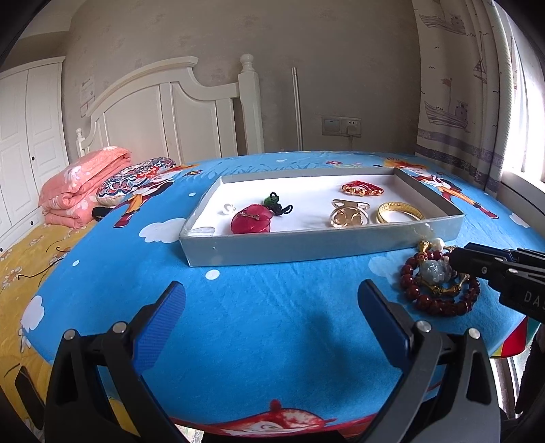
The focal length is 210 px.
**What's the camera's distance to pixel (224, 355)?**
10.7 cm

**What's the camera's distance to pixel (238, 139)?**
90.3 cm

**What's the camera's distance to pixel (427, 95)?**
46.5 cm

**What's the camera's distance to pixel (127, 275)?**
17.2 cm

